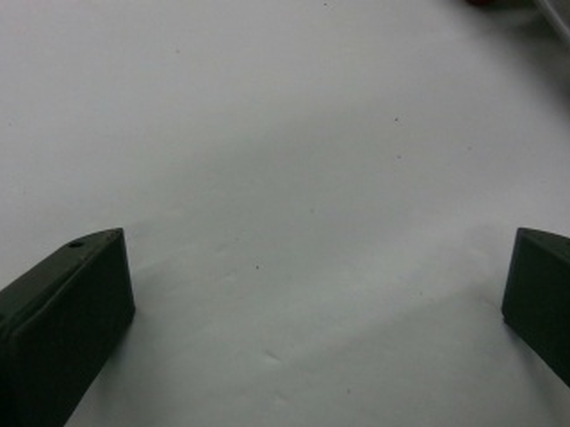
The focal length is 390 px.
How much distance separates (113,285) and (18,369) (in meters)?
0.03

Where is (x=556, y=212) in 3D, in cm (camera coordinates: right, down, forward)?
(9.8, 0.0, 13.8)

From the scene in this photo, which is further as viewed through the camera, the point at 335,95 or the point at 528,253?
the point at 335,95

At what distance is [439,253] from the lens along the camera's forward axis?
12.7 cm

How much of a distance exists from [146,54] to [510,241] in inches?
5.90

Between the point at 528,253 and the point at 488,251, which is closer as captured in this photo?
the point at 528,253

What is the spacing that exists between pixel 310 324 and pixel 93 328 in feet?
0.21

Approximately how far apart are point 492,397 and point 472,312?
0.079ft

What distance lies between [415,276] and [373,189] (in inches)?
1.30

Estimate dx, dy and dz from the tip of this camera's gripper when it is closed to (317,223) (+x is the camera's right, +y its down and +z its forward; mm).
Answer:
(0, -3, 16)

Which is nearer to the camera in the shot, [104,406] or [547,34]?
[104,406]

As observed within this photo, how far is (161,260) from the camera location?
0.12 m

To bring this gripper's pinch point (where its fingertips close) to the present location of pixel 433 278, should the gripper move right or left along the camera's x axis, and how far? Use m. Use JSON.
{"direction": "right", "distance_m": 0.037}

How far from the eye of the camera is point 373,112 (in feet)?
0.49

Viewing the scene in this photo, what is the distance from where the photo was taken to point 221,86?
14.8 centimetres

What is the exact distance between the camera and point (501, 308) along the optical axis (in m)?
0.12

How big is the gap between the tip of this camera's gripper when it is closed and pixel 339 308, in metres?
0.02

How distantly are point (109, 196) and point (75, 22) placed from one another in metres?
0.08

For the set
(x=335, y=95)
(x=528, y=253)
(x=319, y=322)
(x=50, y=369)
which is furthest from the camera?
(x=335, y=95)

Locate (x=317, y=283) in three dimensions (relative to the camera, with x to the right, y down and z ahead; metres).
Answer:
(0.010, 0.022, 0.120)

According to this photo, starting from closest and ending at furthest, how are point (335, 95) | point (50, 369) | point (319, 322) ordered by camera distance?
point (50, 369) → point (319, 322) → point (335, 95)

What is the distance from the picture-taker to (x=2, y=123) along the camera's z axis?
128 millimetres

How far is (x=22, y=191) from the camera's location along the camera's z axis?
122mm

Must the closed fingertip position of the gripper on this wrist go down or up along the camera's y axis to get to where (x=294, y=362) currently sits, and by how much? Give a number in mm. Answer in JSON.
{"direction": "down", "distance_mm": 36}

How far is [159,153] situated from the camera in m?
0.13

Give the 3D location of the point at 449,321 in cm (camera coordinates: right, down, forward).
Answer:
(5.1, 3.3, 11.8)

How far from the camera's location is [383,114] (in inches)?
5.88
